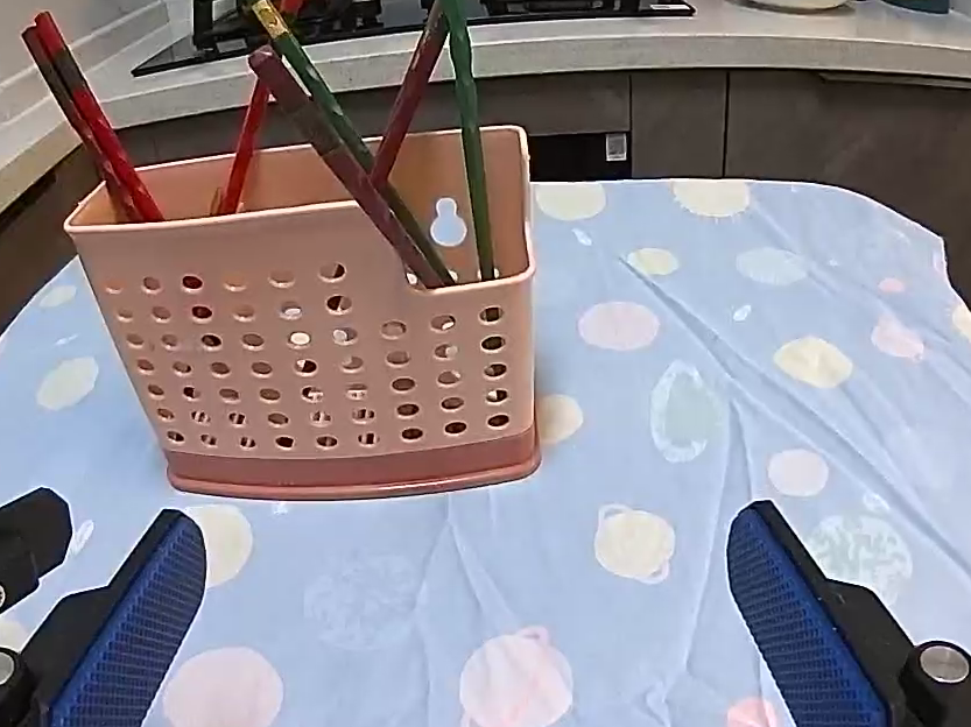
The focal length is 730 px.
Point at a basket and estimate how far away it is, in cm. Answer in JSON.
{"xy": [287, 359], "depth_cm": 28.3}
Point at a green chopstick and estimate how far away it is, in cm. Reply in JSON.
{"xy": [475, 191], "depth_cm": 27.7}
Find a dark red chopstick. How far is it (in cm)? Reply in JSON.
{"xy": [105, 143], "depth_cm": 28.4}
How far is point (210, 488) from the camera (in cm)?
32.9
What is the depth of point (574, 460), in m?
0.332
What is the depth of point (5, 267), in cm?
65.7
